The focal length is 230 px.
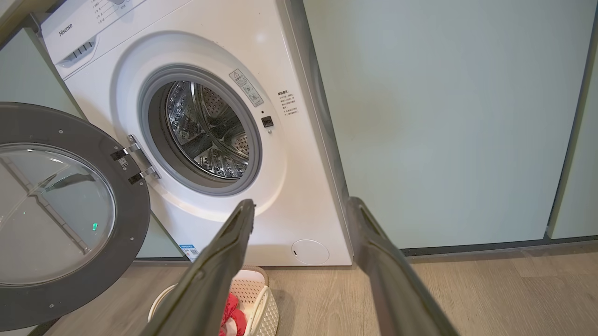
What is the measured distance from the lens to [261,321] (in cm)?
48.0

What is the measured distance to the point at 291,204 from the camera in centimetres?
58.7

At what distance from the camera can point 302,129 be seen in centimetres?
47.2

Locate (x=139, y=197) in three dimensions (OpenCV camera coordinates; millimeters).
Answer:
(-439, 82, 626)

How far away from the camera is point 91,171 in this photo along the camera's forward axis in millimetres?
525

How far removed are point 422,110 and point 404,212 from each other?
24.2cm

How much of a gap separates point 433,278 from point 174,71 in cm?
80.1

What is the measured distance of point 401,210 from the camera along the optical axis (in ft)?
1.754

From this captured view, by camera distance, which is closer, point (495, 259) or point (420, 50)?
point (420, 50)

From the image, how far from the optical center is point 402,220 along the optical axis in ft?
1.799

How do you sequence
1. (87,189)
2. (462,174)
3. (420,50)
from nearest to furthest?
1. (420,50)
2. (462,174)
3. (87,189)

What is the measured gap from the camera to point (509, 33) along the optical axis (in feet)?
1.096

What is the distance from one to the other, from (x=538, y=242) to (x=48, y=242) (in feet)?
3.640

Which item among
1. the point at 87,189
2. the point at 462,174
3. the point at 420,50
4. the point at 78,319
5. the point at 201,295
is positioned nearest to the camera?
the point at 201,295

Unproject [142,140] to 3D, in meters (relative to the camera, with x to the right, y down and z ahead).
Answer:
(-0.422, -0.074, 0.613)

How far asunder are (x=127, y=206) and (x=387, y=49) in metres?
0.707

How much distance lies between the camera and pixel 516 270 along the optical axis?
21.36 inches

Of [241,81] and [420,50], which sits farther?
[241,81]

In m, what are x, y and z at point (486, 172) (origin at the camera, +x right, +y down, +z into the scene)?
(0.378, 0.010, 0.451)

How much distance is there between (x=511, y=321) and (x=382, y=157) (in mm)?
438

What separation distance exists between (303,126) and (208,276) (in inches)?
16.55

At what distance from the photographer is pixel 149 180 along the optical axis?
0.673 m

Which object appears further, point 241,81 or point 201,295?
point 241,81
